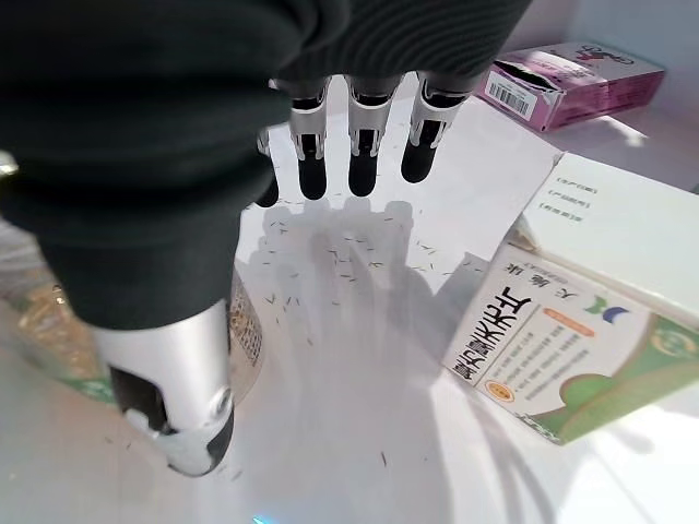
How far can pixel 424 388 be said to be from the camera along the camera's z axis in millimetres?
106

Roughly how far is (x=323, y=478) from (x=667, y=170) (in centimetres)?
24.4

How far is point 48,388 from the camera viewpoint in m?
0.110

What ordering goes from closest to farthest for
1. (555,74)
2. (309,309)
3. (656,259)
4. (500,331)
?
(656,259)
(500,331)
(309,309)
(555,74)

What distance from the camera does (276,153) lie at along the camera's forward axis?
198 millimetres

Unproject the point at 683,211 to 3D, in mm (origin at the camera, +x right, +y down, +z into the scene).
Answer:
(67, -10, 66)

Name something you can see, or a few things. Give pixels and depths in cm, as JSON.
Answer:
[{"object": "plain white box", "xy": [623, 235], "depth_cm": 6.1}, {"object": "pink box", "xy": [573, 80], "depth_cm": 20.9}, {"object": "green-and-white medicine box", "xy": [558, 360], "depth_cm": 7.4}]

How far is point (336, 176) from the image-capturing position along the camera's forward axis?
0.184m

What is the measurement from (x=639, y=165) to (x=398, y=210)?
5.98 inches

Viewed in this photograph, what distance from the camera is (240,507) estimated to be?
0.087 meters

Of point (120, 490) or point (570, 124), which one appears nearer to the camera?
point (120, 490)

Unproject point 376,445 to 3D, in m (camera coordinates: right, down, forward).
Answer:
(0.009, 0.052, 0.096)

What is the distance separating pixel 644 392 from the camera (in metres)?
0.064

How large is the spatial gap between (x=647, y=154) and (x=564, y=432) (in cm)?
20.3

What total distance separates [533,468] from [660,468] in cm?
3.6

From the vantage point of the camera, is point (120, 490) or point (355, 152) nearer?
point (120, 490)

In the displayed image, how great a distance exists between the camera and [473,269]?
0.140 meters

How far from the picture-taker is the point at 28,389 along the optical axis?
4.35 inches
